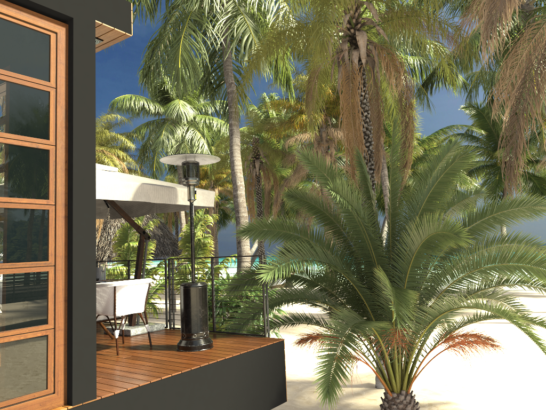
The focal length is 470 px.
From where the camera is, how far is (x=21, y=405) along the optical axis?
3.18 meters

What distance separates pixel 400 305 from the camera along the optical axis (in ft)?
16.7

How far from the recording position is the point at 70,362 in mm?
3443

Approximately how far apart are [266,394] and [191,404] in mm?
1149

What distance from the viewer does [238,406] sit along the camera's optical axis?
15.8 ft

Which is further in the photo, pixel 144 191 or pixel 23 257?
pixel 144 191

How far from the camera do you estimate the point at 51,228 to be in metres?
3.49

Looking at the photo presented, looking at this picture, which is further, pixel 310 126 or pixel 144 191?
pixel 310 126

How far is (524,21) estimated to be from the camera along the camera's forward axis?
17.9 meters

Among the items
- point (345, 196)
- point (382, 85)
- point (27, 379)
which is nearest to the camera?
point (27, 379)

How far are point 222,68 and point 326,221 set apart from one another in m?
10.4

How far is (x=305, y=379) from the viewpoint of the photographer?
10145mm

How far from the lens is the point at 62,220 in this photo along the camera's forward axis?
3.55 meters

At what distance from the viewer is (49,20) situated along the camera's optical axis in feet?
11.9

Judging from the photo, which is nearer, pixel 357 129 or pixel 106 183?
pixel 106 183

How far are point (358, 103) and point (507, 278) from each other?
411cm

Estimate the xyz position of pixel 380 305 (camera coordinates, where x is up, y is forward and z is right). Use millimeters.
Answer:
(-1543, 6693, 1521)

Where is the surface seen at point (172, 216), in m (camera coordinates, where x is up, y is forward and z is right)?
(-1.73, 39.92, -8.49)

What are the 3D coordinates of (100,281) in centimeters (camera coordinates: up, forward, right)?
(-104, 577, -210)

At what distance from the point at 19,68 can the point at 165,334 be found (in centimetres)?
394

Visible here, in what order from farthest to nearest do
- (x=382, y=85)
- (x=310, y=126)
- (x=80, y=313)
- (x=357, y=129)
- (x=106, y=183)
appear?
(x=310, y=126) > (x=382, y=85) > (x=357, y=129) > (x=106, y=183) > (x=80, y=313)

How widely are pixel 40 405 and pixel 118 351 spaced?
1.81m

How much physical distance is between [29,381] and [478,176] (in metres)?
31.0
